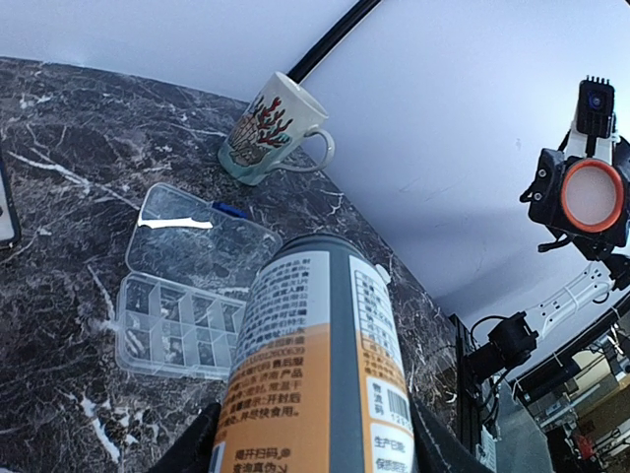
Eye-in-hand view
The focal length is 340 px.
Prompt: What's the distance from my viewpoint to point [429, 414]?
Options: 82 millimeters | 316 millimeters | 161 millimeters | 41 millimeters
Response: 82 millimeters

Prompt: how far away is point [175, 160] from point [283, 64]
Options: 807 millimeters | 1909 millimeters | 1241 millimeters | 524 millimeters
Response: 524 millimeters

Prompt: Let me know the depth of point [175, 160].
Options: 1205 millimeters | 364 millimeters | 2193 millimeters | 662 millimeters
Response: 364 millimeters

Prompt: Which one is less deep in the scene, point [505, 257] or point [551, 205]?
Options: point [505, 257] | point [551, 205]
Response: point [551, 205]

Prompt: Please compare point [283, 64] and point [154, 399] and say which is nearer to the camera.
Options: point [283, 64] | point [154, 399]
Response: point [154, 399]

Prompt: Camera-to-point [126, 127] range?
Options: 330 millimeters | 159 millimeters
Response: 330 millimeters

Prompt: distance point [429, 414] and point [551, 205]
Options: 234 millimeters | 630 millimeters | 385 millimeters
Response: 234 millimeters

